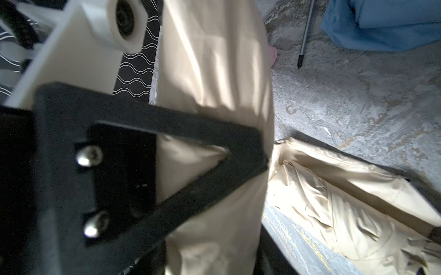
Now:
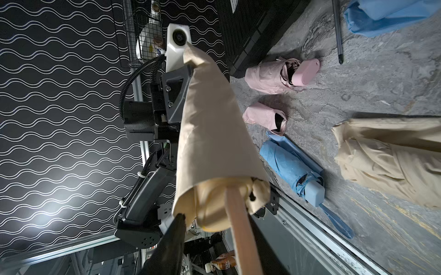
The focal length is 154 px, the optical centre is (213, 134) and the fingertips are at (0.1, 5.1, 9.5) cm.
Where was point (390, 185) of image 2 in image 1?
[314, 227]
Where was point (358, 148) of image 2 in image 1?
[296, 180]
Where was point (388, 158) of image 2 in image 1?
[324, 201]
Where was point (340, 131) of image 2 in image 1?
[279, 151]
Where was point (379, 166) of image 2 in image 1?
[312, 207]
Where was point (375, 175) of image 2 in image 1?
[304, 214]
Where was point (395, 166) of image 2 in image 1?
[327, 211]
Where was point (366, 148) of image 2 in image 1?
[304, 182]
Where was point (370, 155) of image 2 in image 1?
[306, 193]
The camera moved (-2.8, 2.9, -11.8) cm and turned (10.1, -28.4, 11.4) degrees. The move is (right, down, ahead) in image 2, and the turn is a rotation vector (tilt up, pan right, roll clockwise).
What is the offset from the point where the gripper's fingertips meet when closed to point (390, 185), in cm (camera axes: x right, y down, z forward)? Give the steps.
Same point in image 1: (314, 227)
Lens distortion: small
Without the rotation = (314, 227) rotated by (-10.1, 28.4, -11.4) degrees = (614, 327)
Parallax in x = 614 - 390 = 224 px
Pixels from centre = 614 - 213 = 401 px
Depth = (focal length * move right - pixels from centre * move ahead) / parallax = (154 * (-2.8) - 401 * (-11.8)) / 224 = (-431.2 - (-4731.8)) / 224 = 4300.6 / 224 = 19.2 cm
Right of the camera: about 22.0 cm
Down from the camera: about 5.9 cm
From the fingertips = (right, down, depth) - fingertips = (22.0, 5.9, 19.2) - (0.1, 5.1, 9.5) = (21.9, 0.8, 9.7) cm
If I closed now, would that point be between the fingertips? no
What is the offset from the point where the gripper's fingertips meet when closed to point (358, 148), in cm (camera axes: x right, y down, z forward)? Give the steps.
Same point in image 1: (296, 180)
Lens distortion: small
Without the rotation = (296, 180) rotated by (-10.1, 28.4, -11.4) degrees = (488, 212)
Parallax in x = 488 - 358 = 130 px
Pixels from centre = 488 - 213 = 275 px
Depth = (focal length * move right - pixels from centre * move ahead) / parallax = (154 * (-2.8) - 275 * (-11.8)) / 130 = (-431.2 - (-3245)) / 130 = 2813.8 / 130 = 21.6 cm
Right of the camera: about 20.4 cm
Down from the camera: about 1.8 cm
From the fingertips = (right, down, depth) - fingertips = (20.4, 1.8, 21.6) - (0.1, 5.1, 9.5) = (20.3, -3.3, 12.1) cm
If I closed now, would that point be between the fingertips? no
